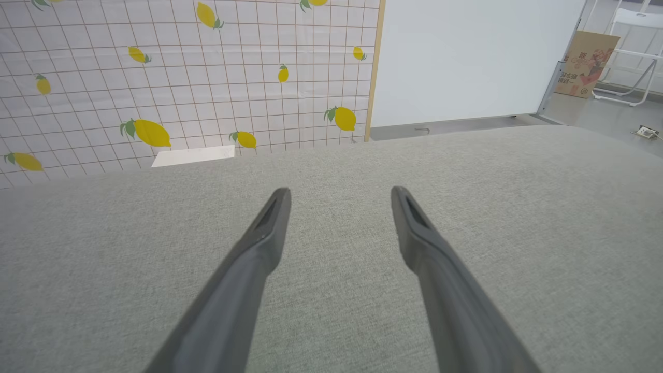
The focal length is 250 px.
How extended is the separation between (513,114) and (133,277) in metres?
1.707

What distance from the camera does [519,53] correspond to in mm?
1144

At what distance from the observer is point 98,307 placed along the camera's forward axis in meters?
0.148

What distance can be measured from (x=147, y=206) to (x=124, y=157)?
656 mm

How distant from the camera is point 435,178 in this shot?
0.930ft

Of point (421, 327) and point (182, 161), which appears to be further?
point (182, 161)

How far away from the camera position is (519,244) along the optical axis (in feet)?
0.665

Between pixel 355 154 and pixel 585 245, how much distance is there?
0.796 feet

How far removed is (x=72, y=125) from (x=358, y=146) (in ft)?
2.547

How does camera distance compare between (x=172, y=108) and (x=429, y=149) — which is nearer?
(x=429, y=149)

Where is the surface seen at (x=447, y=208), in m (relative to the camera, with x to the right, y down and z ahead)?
(0.111, 0.030, 0.239)

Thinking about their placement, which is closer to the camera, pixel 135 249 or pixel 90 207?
pixel 135 249

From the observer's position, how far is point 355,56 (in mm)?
772

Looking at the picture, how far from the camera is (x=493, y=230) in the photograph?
216mm

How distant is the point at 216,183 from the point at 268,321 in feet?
0.548

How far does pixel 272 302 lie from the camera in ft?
0.511

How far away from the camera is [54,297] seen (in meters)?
0.151

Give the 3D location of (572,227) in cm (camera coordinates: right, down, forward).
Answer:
(22.3, 4.7, 22.2)

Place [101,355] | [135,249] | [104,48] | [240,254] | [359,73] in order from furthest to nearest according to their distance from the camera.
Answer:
[359,73], [104,48], [135,249], [101,355], [240,254]

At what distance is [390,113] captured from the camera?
3.608 feet

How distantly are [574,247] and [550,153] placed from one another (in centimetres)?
21.7

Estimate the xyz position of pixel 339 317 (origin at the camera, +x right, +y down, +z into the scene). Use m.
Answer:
(0.005, 0.085, 0.150)

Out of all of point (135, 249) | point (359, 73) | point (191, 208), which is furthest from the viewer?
point (359, 73)
